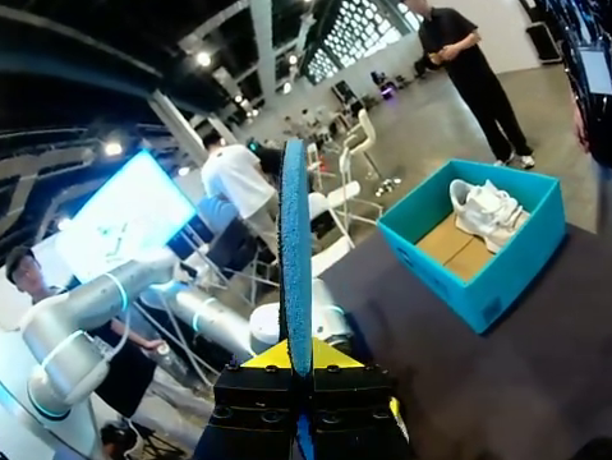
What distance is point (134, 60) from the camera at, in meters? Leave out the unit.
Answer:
3.657
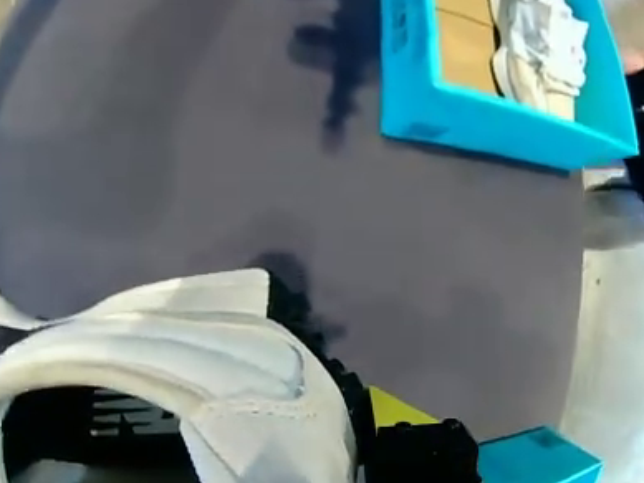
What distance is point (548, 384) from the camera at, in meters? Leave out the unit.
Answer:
0.415
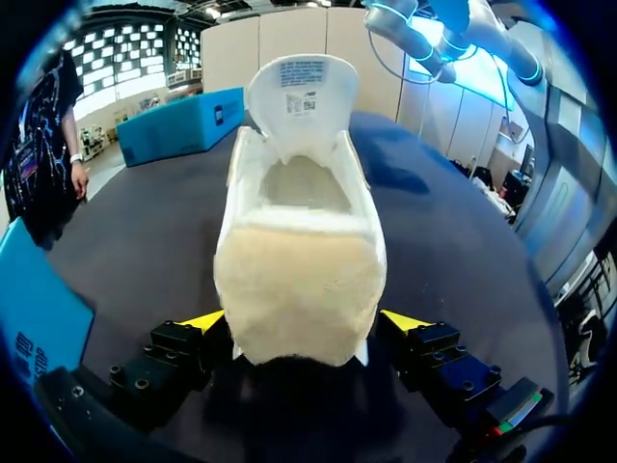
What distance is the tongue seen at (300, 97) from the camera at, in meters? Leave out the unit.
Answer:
0.119
